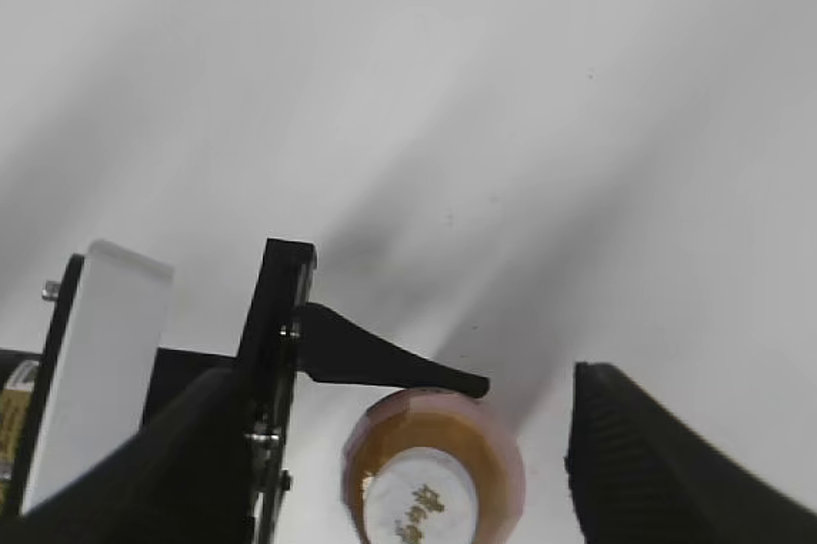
Q: the cap @ <420, 507> relative to the jaws, all three axes please
In inches, please. Round it.
A: Go 0 inches right, 2 inches down and 2 inches forward.
